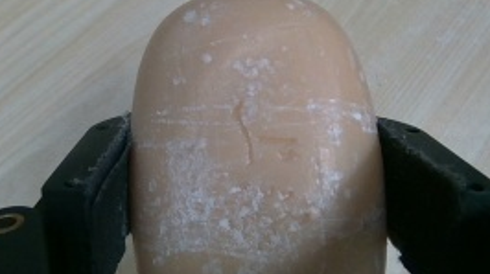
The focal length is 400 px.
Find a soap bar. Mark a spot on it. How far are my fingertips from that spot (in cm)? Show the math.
Where the fingertips would meet: at (253, 142), depth ≈ 11.2 cm
Soap bar: at (258, 210), depth ≈ 7.3 cm
Ahead = object depth - fingertip depth = 7.3 - 11.2 = -3.9 cm
Right of the fingertips ≈ -0.3 cm
Down from the fingertips ≈ 1.0 cm
Straight-line distance = sqrt(ahead^2 + right^2 + down^2) = sqrt((-3.9)^2 + (-0.3)^2 + 1.0^2) = 4.0 cm
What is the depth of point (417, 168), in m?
0.077
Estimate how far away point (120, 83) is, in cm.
18.4
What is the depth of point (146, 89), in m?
0.085
